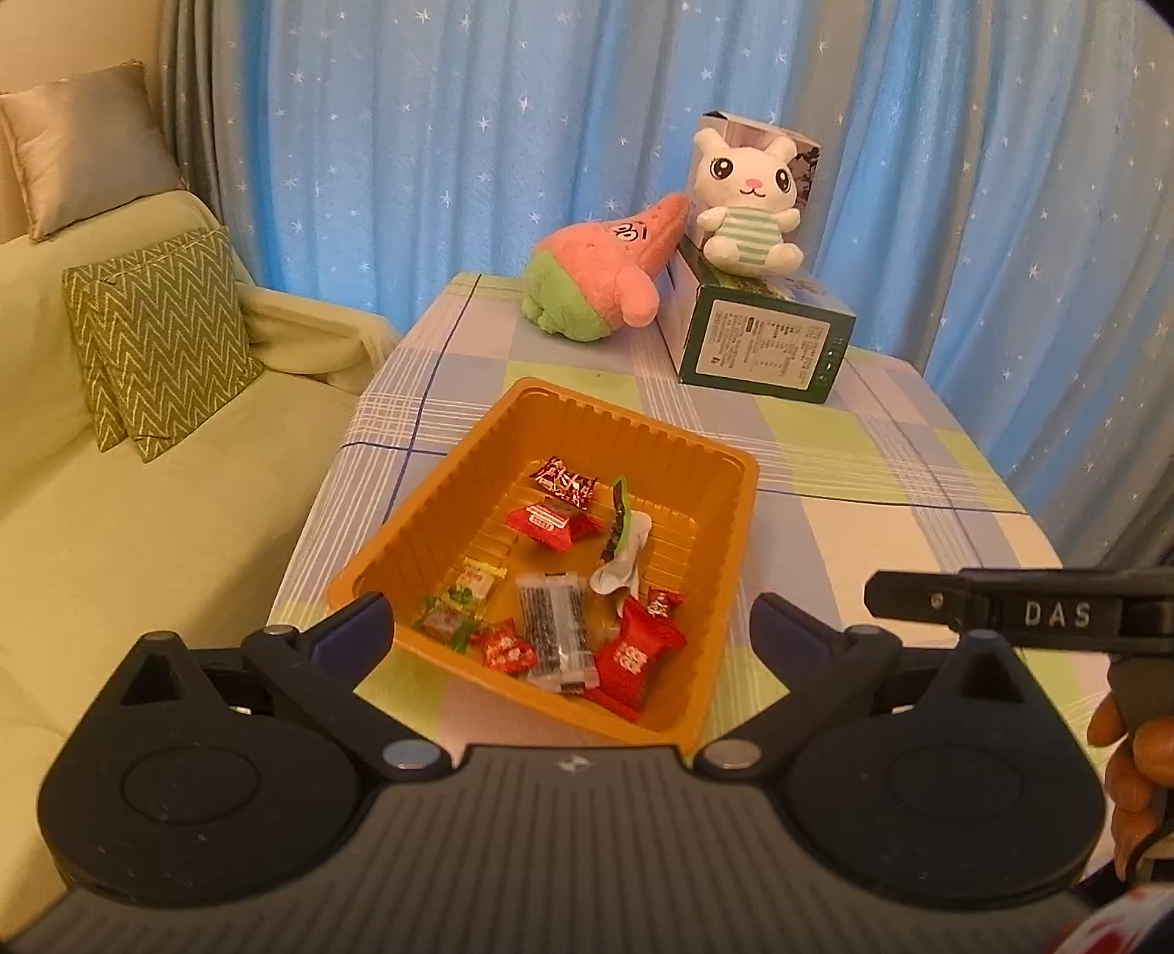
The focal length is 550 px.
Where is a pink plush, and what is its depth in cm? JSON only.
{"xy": [588, 276], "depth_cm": 61.9}
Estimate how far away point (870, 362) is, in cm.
80.1
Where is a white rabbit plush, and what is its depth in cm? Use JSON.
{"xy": [748, 187], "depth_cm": 53.6}
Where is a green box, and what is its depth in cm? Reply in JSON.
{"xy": [752, 336], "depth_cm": 59.7}
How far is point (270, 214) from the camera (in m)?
1.095
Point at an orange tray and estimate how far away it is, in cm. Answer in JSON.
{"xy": [695, 485], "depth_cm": 45.1}
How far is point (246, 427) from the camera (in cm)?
95.8
